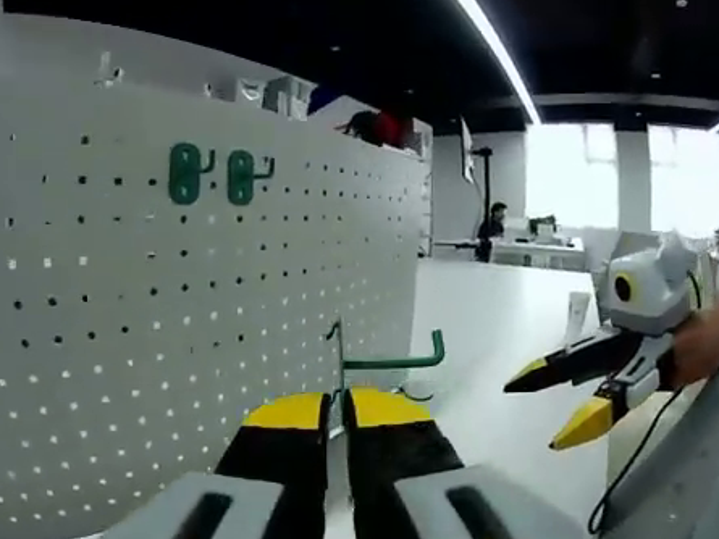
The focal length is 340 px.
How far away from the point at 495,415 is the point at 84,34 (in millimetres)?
3129

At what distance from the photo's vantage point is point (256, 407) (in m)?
0.305

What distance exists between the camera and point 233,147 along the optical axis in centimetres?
24.8

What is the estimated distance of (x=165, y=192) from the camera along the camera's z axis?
0.208m

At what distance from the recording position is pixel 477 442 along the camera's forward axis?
39.6 cm

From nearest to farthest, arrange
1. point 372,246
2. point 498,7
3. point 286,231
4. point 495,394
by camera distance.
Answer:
point 286,231, point 372,246, point 495,394, point 498,7

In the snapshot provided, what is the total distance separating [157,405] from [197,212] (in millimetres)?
158

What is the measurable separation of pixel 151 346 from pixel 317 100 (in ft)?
12.692

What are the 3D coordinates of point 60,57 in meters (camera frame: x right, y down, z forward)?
(-2.143, -1.471, 1.366)

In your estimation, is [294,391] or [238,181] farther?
[294,391]

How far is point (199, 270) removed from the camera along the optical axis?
24.1cm

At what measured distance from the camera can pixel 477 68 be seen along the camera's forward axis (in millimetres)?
3477

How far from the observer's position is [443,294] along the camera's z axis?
1219 millimetres

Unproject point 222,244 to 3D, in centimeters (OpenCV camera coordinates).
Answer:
(-10.8, -1.8, 25.5)

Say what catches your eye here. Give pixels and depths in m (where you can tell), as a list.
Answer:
- green hook (390, 363)
- white pegboard (100, 305): 0.179 m

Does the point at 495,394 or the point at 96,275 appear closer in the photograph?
the point at 96,275

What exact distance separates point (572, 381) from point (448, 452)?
28.5 centimetres

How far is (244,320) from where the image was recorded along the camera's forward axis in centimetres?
28.3
